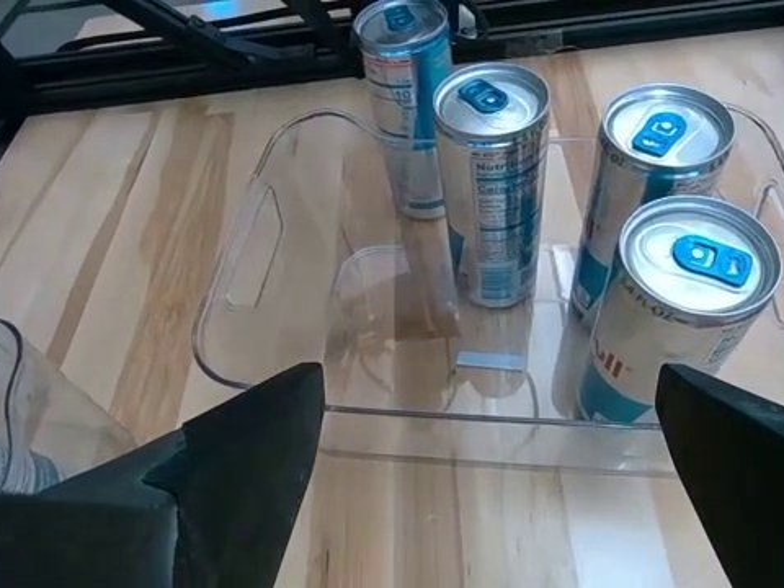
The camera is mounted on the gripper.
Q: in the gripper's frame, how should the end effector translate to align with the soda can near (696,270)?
To line the gripper up with the soda can near (696,270), it should move 0.075m to the right and 0.002m up.
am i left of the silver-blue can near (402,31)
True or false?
False.
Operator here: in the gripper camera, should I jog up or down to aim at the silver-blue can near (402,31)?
In the wrist camera image, pointing straight at the silver-blue can near (402,31) requires the gripper to move up.
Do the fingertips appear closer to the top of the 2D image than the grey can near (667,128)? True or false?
False.
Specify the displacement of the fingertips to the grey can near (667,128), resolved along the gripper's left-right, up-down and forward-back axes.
Reaching the grey can near (667,128) means the fingers travel 0.082m to the right, 0.044m up and 0.131m forward.
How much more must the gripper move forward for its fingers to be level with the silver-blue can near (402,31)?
The approach depth from the fingertips to the silver-blue can near (402,31) is about 0.217m.
